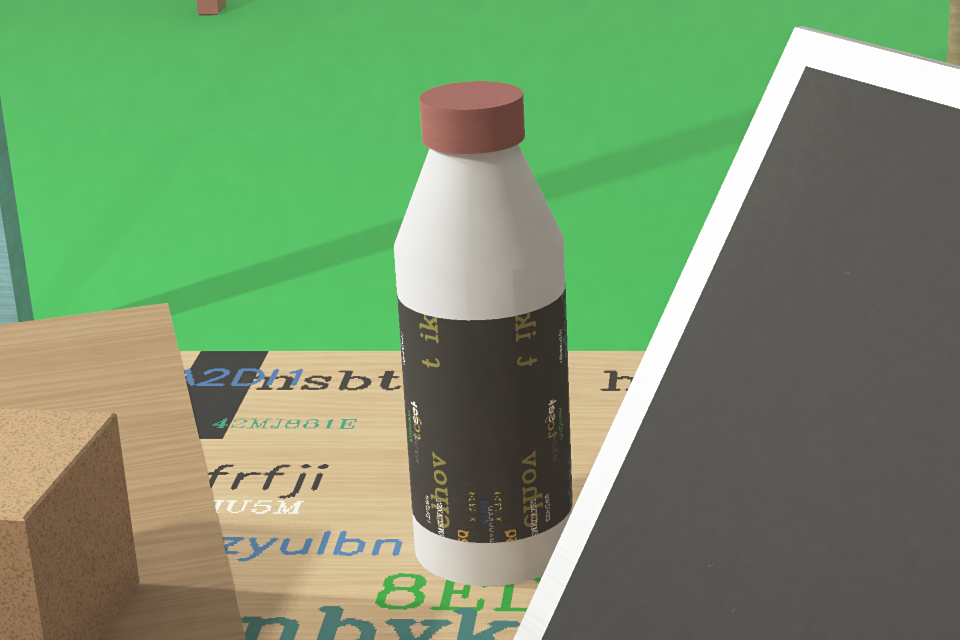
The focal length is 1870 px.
<question>How far off is the point at (547,214) from whoever took this picture?</question>
<answer>It's roughly 0.548 m from the lens.</answer>
<question>What depth would a depth sensor at the camera report for the bottle at (483,345)?</question>
<answer>0.542 m from the camera.</answer>
<question>For the point at (80,265) and the point at (48,547), how much farther from the camera is the first?</question>
<answer>I'd say 2.095 m.</answer>
<question>Give me the direct distance from the bottle at (483,345) to the point at (944,623).</question>
<answer>Straight line: 0.211 m.</answer>
